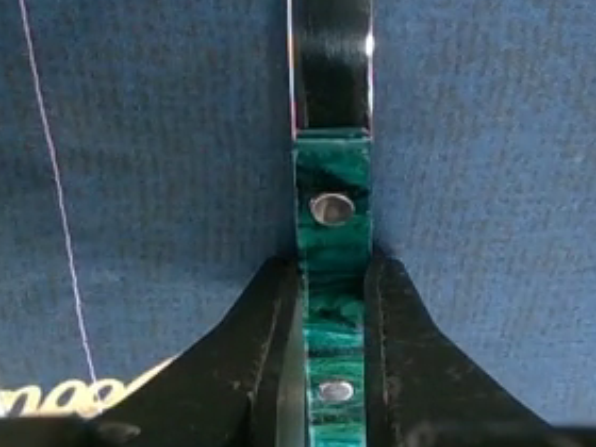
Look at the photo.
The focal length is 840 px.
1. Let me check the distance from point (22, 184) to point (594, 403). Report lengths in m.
roughly 0.126 meters
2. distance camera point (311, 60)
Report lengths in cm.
Looks like 11.7 centimeters.
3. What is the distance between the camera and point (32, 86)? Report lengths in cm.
12.3 centimeters or so.
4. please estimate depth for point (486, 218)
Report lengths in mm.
Roughly 143 millimeters.
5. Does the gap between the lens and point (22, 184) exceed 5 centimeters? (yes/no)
Yes
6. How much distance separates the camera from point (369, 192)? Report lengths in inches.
Maybe 5.1 inches.
